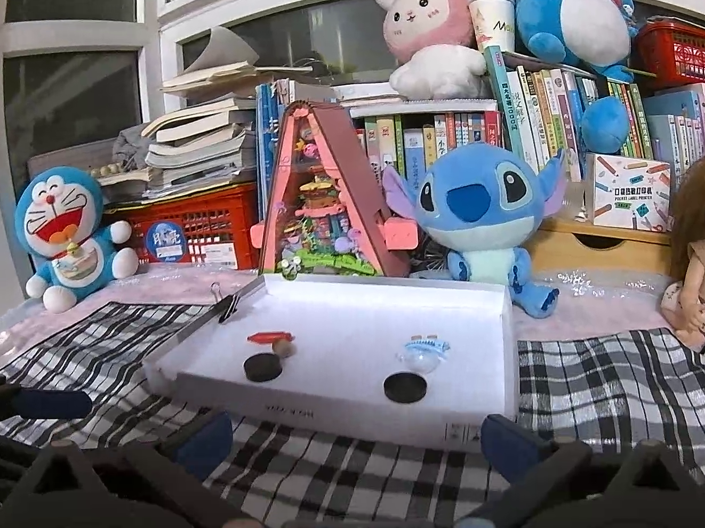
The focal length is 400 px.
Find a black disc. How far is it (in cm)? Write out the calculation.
Position in the image: (405, 387)
Edges: (383, 387), (426, 387)
Size in the image = 426 - 383 = 43 px
Actual size ≈ 3.3 cm
Distance from the camera = focal length * actual size / size in the image = 400 * 3.3 / 43 = 30.7 cm
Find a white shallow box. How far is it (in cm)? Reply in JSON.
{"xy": [351, 327], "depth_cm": 40.1}
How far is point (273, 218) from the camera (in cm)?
46.0
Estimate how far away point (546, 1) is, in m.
0.363
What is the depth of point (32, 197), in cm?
45.7
